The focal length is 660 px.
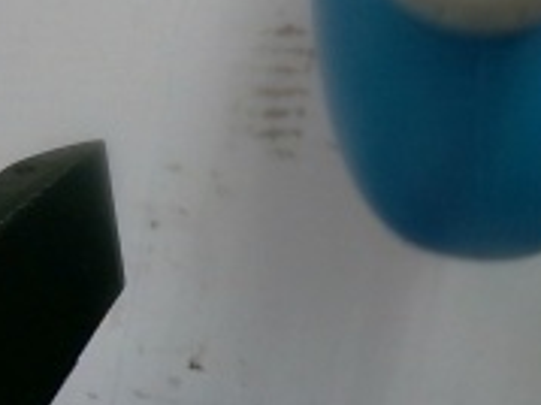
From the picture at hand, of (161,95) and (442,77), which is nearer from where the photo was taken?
(442,77)

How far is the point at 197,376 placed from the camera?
0.350m

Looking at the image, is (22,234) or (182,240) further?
(182,240)

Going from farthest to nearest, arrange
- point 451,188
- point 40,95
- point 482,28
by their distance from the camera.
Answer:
point 40,95 → point 451,188 → point 482,28

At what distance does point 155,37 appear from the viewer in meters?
0.367

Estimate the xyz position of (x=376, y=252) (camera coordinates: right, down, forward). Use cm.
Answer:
(5.4, 2.5, 33.0)

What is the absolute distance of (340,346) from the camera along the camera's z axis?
332 mm

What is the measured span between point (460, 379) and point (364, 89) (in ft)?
0.863

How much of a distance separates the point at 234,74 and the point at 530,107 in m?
0.286

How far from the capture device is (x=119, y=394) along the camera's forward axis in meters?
0.359

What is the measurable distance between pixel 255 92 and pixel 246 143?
28mm

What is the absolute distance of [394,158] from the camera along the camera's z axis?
9.2cm

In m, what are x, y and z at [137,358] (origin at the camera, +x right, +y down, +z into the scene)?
(-0.067, 0.079, 0.358)

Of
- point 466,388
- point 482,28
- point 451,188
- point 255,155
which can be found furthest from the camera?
point 255,155

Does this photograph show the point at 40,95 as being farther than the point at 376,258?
Yes

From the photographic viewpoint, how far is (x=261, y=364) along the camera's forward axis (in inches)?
13.45

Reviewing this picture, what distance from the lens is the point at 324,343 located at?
33.4cm

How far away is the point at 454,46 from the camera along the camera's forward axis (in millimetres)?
74

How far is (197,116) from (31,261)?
0.931ft

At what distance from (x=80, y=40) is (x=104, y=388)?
0.188 meters

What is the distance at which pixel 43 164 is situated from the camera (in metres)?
0.089

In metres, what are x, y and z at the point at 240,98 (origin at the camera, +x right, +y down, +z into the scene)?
(-0.015, -0.056, 0.352)

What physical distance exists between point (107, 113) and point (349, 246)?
0.152 meters
